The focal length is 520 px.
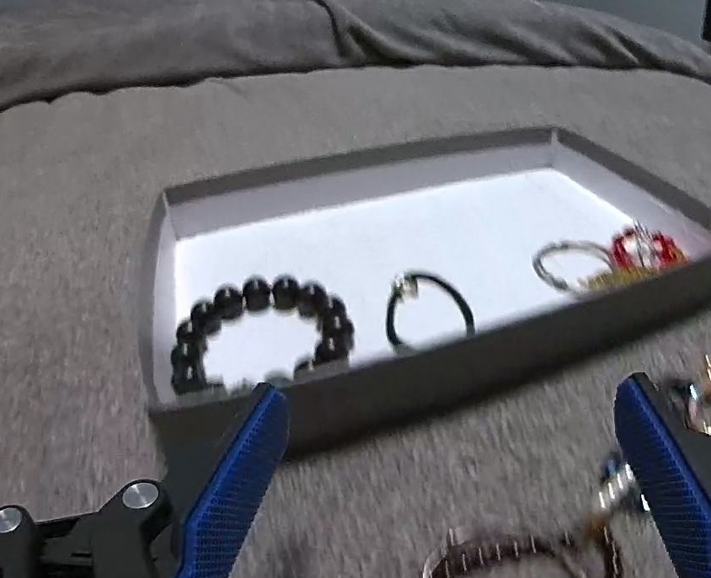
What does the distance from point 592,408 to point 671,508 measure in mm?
114

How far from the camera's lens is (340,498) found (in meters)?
0.16

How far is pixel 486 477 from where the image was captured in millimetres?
164

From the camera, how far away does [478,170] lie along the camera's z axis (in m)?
0.36

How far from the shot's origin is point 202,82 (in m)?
0.69

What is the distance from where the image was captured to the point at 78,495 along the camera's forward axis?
16.3cm

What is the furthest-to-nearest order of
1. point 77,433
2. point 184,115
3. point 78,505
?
point 184,115 > point 77,433 > point 78,505

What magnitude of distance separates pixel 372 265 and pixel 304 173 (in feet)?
0.28

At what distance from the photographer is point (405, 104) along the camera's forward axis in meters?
0.55

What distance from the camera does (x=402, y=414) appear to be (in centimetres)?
18.7

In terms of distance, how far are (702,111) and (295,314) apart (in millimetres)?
622

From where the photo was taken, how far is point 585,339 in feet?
0.66

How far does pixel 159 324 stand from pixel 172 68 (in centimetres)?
60.8

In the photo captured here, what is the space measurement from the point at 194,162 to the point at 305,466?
1.092 feet

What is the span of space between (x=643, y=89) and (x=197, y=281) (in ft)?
2.22

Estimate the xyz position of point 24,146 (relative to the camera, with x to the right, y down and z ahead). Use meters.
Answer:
(-0.407, -0.156, 0.514)

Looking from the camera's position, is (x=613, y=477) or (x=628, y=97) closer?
(x=613, y=477)

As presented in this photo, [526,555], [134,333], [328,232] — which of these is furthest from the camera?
[328,232]

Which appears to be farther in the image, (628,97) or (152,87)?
(152,87)

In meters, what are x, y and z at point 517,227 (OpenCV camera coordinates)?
(0.099, -0.038, 0.308)

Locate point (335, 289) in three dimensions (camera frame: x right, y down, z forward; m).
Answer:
(-0.010, 0.000, 0.266)

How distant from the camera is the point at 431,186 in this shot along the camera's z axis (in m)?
0.36

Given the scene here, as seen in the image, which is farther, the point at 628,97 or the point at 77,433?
the point at 628,97
